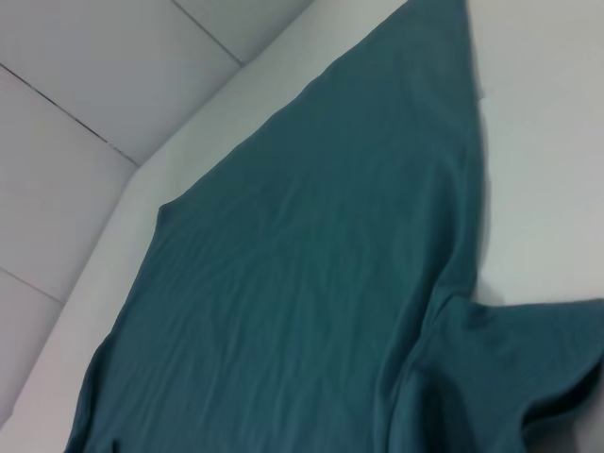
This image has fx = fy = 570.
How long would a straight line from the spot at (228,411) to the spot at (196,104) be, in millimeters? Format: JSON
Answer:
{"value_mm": 817}
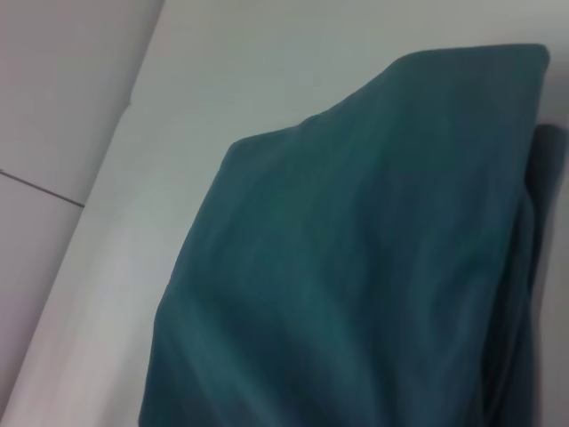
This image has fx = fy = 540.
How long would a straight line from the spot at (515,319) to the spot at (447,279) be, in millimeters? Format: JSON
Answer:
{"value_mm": 30}
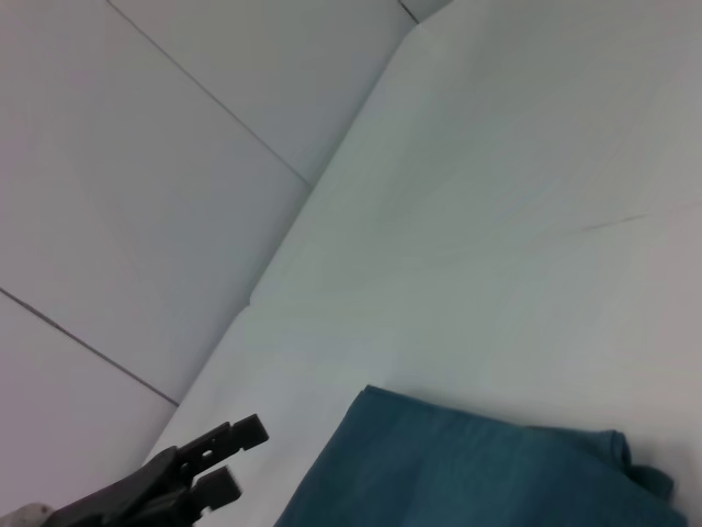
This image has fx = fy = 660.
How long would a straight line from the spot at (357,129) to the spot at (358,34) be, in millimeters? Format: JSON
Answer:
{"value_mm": 168}
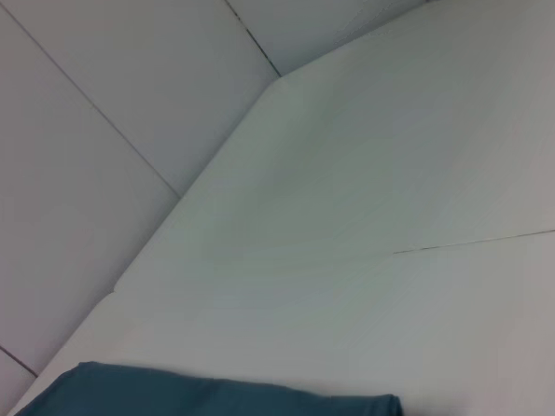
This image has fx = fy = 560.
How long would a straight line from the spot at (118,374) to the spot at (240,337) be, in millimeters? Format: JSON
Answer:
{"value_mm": 177}
